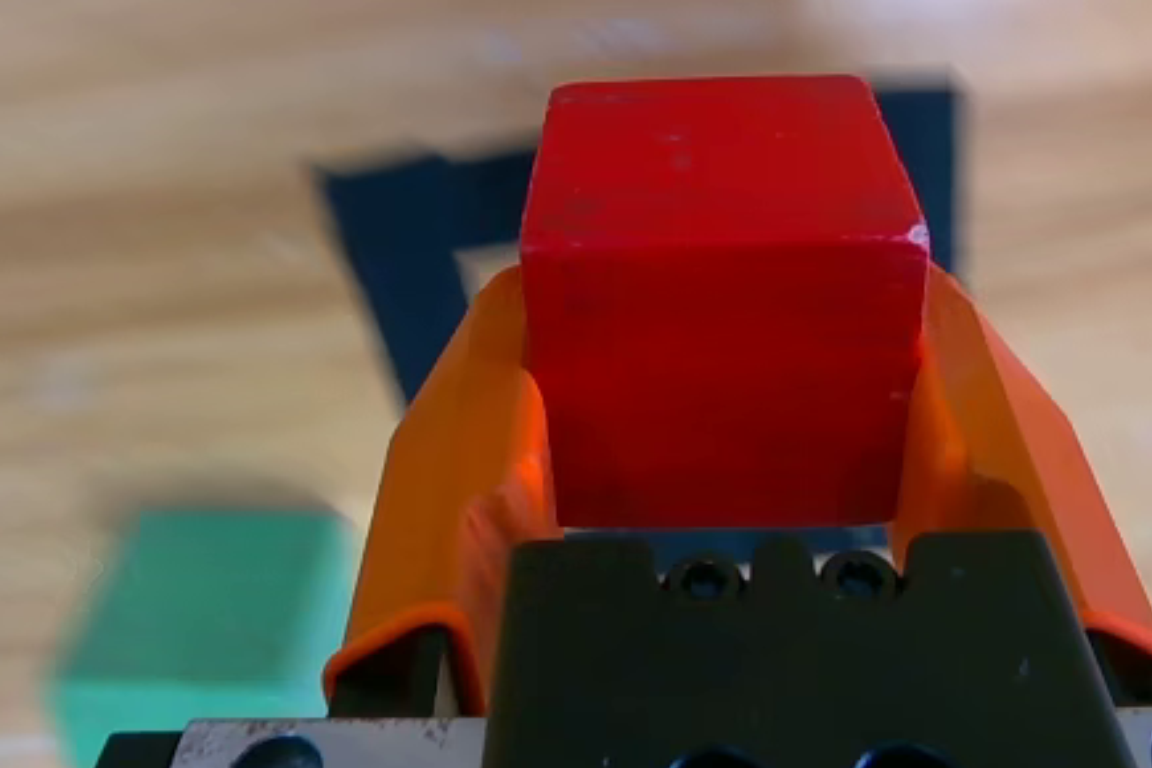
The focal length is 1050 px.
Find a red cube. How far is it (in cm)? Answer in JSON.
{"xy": [721, 242], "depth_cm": 10.0}
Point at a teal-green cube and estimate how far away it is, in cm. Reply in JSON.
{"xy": [215, 615], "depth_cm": 18.0}
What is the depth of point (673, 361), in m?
0.107
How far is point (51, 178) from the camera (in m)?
0.166
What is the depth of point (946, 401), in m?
0.103
